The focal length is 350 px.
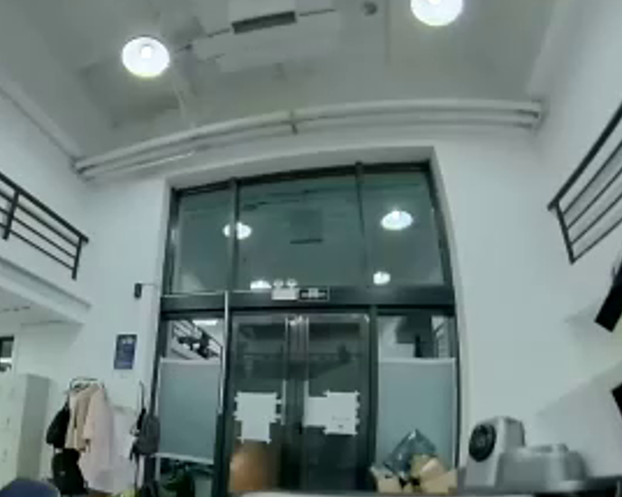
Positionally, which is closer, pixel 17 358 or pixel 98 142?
pixel 17 358

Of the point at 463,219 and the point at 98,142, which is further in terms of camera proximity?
the point at 98,142

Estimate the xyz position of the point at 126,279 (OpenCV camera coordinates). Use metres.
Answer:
(-2.300, 0.298, 4.123)

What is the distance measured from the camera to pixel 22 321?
3.850 meters

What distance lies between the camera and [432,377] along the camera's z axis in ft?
12.450

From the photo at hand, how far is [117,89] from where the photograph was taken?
4556mm

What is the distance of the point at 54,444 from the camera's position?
259.8 cm

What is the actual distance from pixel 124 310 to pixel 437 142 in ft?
14.408

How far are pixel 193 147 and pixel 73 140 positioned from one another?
1.748 metres

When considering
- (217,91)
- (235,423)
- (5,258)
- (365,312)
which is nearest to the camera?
(5,258)

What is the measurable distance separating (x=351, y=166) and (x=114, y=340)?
3.783 m

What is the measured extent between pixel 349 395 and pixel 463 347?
1273 millimetres

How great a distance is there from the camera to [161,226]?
14.908ft

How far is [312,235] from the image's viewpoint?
15.216ft

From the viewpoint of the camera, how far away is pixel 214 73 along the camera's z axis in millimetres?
4644

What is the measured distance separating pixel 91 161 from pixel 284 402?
423.0cm

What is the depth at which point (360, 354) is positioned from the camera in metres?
3.903

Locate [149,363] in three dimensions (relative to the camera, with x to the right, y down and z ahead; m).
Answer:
(-1.839, 1.295, 3.679)

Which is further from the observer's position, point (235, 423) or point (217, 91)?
point (217, 91)

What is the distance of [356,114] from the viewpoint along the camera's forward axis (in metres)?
4.657

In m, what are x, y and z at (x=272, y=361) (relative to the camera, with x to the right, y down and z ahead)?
(-0.382, 1.238, 3.880)

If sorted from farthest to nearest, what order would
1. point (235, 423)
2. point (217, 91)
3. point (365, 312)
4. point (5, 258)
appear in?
point (217, 91), point (365, 312), point (235, 423), point (5, 258)

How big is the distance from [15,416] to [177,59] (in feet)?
16.296
